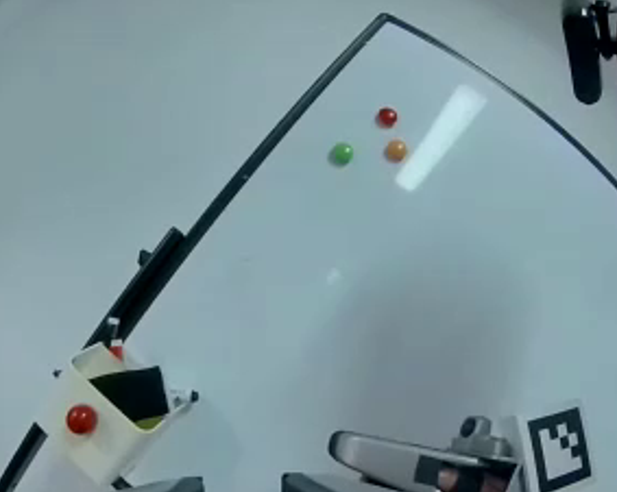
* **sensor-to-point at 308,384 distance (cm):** 37.8
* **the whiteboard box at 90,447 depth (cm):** 23.5
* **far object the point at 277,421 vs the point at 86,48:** point at 86,48
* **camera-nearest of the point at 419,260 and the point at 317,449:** point at 317,449
